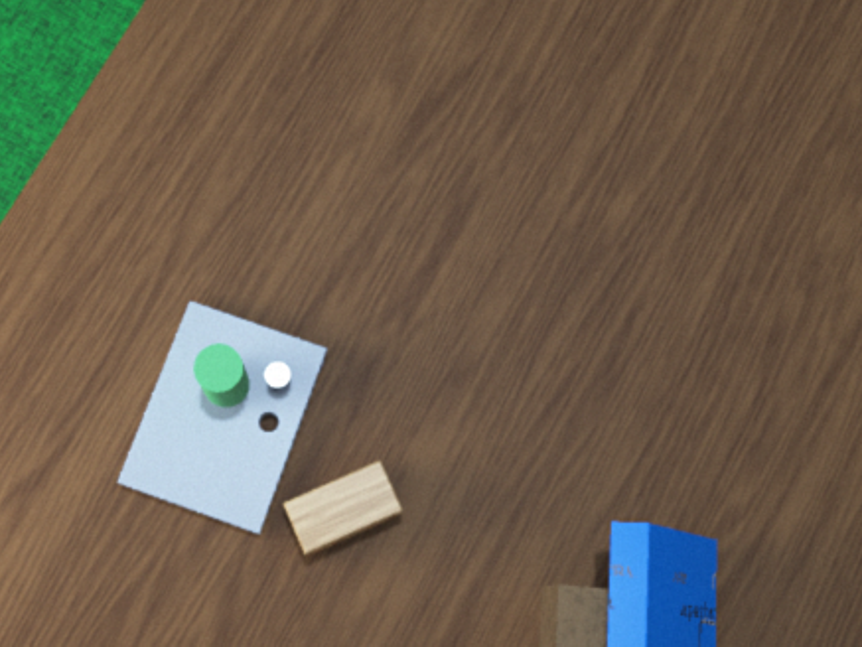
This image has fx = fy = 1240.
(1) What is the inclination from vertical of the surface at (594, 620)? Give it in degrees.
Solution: around 90 deg
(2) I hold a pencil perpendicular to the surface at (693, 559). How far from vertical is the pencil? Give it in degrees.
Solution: around 50 deg
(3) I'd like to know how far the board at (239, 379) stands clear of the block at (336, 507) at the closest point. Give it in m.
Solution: around 0.008 m
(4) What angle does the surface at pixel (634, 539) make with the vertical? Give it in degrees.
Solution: around 50 deg
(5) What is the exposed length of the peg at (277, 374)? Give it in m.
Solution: around 0.024 m
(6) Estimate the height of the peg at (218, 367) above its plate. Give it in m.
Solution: around 0.054 m
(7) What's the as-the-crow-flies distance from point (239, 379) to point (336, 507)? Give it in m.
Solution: around 0.096 m
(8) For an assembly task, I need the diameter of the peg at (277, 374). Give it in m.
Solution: around 0.014 m
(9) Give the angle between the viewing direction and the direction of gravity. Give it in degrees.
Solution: around 14 deg
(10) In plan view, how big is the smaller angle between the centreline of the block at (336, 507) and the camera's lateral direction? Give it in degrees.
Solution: around 25 deg
